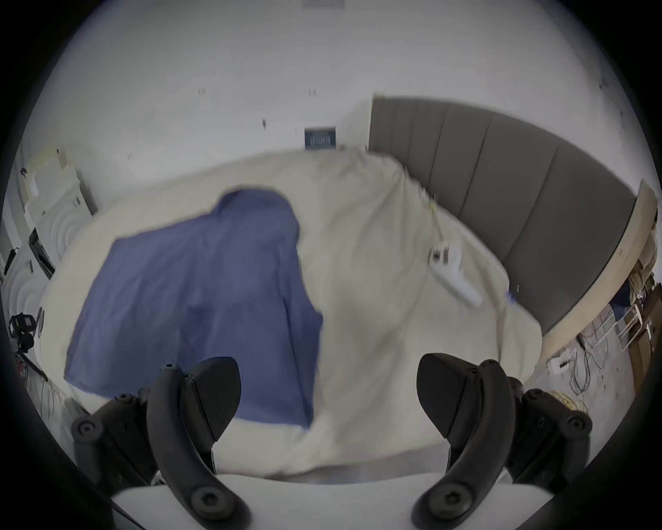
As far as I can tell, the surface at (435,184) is 47 cm from the camera.
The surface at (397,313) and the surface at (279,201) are 39 cm apart.
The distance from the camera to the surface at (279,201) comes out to 48 cm.
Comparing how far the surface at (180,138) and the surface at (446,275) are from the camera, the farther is the surface at (180,138).
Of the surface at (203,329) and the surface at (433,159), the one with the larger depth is the surface at (433,159).
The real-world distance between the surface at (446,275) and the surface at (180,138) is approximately 140 cm.
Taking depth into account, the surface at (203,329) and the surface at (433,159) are 66 cm apart.
